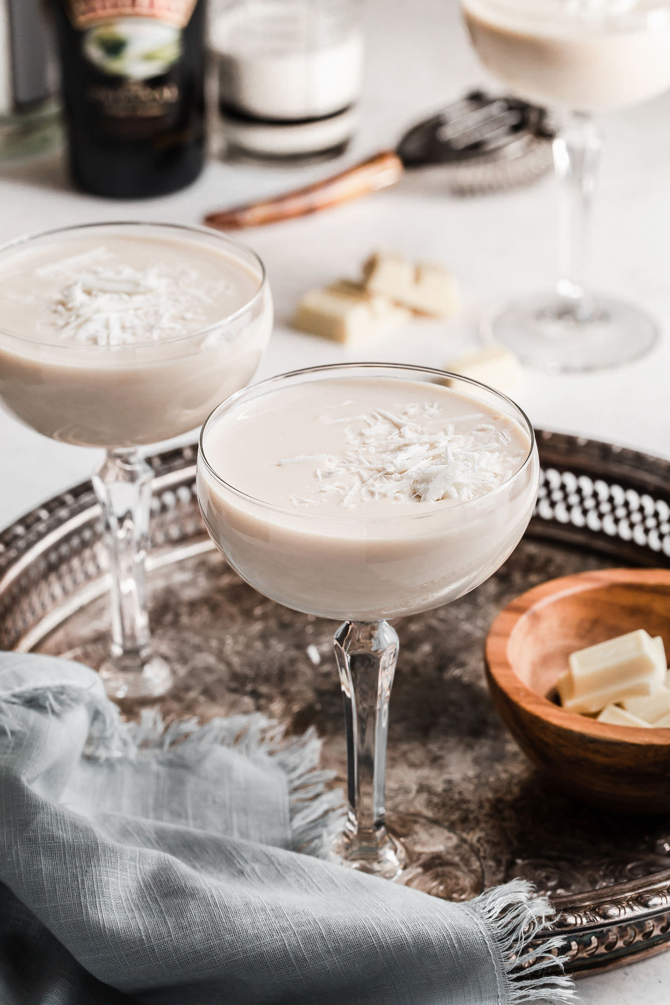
Q1. Need the closer of the glass foot located at x=570, y=334 and the glass stem located at x=367, y=742 to the camera.
A1. The glass stem

Q2. which is deeper pixel x=524, y=151 or pixel x=353, y=510
A2. Pixel x=524, y=151

Q3. The coupe glass located at x=365, y=600 is less than 100 cm from camera, true?
A3. Yes

Q4. what depth is pixel x=445, y=141 at
A4. About 100.0 cm

Q5. Taking depth into account, what's the distance between the glass foot located at x=570, y=334 and the glass stem located at x=367, y=742?
A5. About 39.7 cm

Q6. how far is the coupe glass located at x=365, y=600 from pixel x=624, y=130 in real life
A6. About 70.8 cm

Q7. Where along the depth axis is pixel x=624, y=130, counting from the camera?
A7. About 113.1 cm

Q8. How distant is pixel x=445, y=141 from pixel x=524, y=151?
A8. About 4.7 cm

